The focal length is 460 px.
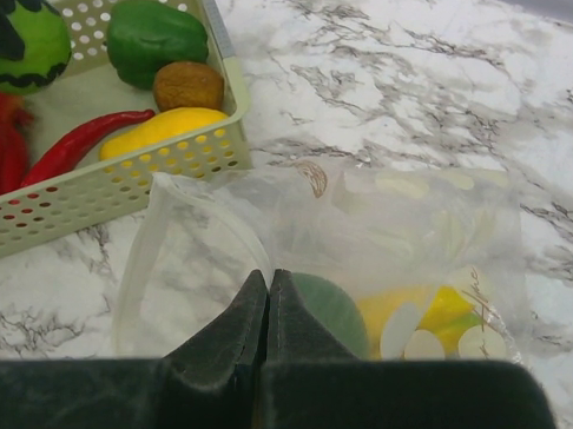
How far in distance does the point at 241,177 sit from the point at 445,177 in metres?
0.174

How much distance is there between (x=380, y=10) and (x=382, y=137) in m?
0.165

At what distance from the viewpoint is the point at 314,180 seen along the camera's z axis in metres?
0.395

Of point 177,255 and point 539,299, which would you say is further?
point 177,255

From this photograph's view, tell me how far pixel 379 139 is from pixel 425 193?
0.071 m

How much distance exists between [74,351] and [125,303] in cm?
5.4

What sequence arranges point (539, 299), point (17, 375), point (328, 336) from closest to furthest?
1. point (17, 375)
2. point (328, 336)
3. point (539, 299)

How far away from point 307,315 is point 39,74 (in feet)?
1.067

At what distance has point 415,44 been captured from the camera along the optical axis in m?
0.462

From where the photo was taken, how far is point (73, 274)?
15.51 inches

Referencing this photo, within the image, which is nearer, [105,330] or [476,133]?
[105,330]

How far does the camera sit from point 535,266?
34.6 centimetres

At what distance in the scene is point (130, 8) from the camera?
16.71 inches

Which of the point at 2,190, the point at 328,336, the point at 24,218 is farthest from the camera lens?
the point at 2,190

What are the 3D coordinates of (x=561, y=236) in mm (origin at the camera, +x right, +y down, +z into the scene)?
(214, 17, 354)

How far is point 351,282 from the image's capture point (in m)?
0.352

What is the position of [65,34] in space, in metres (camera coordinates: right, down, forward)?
(-0.166, -0.135, 0.349)

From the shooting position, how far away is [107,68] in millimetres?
495

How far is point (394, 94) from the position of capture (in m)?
0.436

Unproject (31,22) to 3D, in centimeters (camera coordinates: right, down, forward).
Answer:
(-17.9, -13.4, 32.5)

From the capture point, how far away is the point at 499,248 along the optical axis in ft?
1.168

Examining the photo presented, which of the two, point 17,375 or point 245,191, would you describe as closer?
point 17,375
